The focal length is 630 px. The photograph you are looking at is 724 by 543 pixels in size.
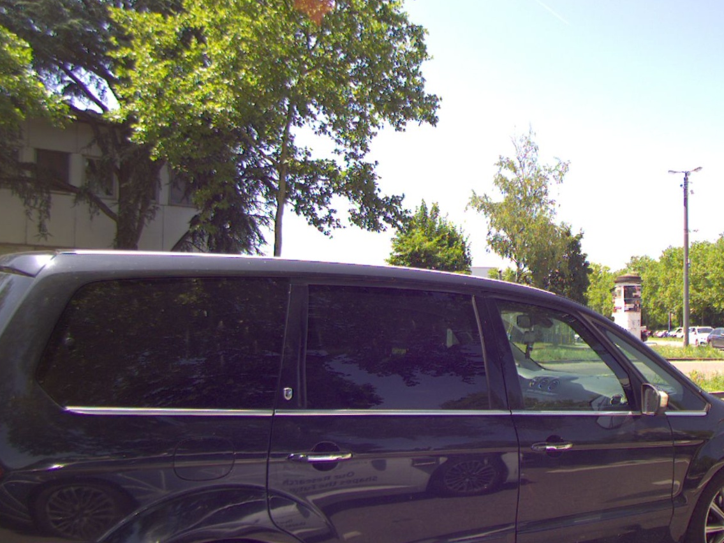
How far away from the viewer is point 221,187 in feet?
70.7

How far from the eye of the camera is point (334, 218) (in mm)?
19736

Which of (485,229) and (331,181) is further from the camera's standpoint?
(485,229)

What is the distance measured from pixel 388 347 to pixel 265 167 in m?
17.2

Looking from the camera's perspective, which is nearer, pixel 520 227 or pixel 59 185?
pixel 59 185

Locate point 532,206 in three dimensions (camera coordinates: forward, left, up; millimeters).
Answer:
(38880, -10835, 3991)

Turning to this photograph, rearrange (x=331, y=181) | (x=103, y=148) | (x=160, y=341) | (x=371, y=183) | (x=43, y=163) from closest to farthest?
(x=160, y=341), (x=371, y=183), (x=331, y=181), (x=103, y=148), (x=43, y=163)

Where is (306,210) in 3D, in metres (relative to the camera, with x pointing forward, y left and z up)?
(19.79, 1.62, 1.77)

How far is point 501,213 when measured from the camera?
38452 mm

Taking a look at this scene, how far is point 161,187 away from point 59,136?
3.74 m

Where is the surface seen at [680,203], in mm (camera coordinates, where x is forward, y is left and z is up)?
(36126, -19338, 4038)

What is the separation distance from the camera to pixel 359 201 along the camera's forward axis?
61.9 feet

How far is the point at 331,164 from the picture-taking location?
62.2 ft

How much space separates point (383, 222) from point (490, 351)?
14.1 meters

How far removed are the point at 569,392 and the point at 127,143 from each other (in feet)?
62.5

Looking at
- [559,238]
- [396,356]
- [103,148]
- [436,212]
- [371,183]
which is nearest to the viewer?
[396,356]

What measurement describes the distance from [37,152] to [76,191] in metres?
4.85

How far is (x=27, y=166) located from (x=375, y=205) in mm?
11046

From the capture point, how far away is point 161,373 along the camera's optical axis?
2.24 meters

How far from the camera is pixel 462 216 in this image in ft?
136

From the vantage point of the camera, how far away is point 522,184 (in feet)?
132

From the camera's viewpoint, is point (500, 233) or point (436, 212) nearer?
point (436, 212)

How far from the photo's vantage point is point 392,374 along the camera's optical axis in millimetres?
2596
